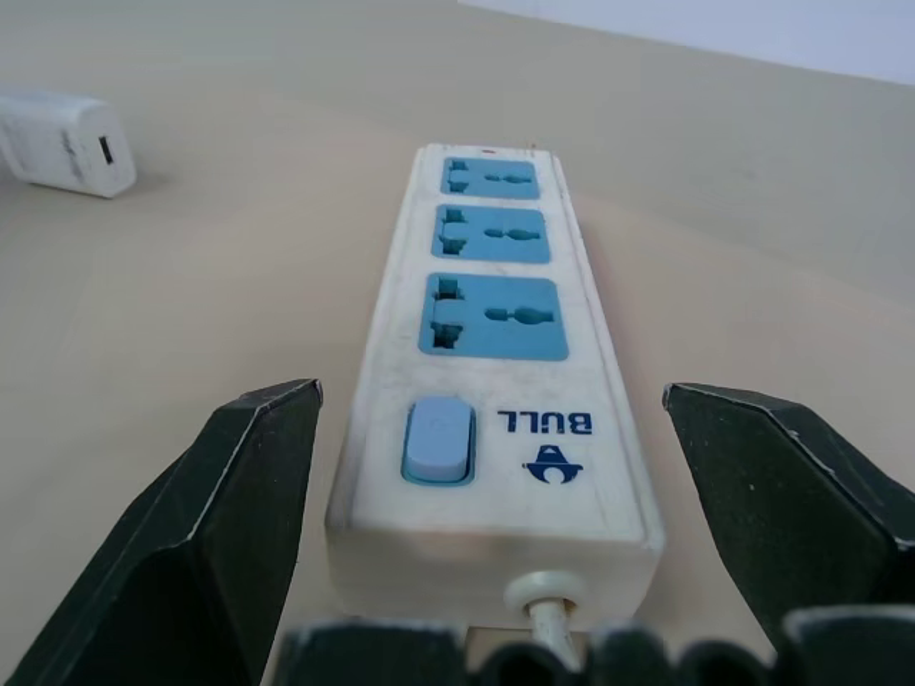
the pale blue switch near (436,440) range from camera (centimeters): 10
